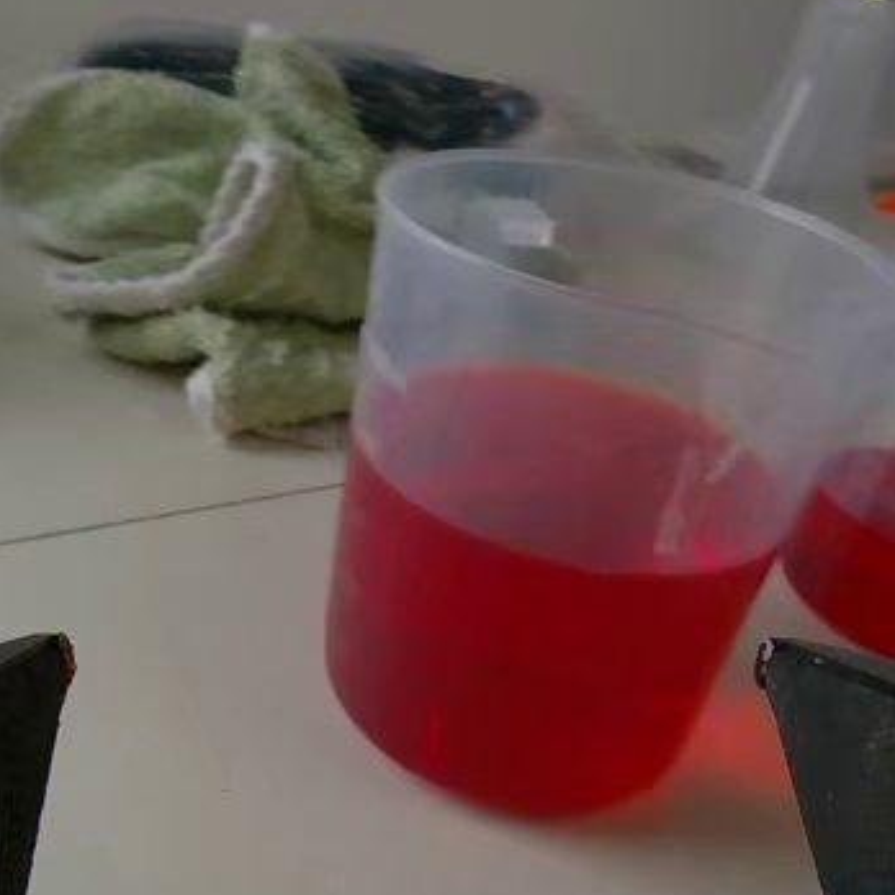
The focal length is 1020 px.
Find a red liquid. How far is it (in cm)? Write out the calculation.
Pixel: (533, 628)
Edges: (340, 525), (723, 653)
Span in the image = √((723 - 340)² + (653 - 525)²) = 404 px
Physical span ≈ 7.8 cm
Distance from the camera = focal length × physical span / span in the image = 1020 × 7.8 / 404 = 19.7 cm
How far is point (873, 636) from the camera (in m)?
0.267
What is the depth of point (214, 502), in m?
0.294
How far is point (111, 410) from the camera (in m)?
0.333
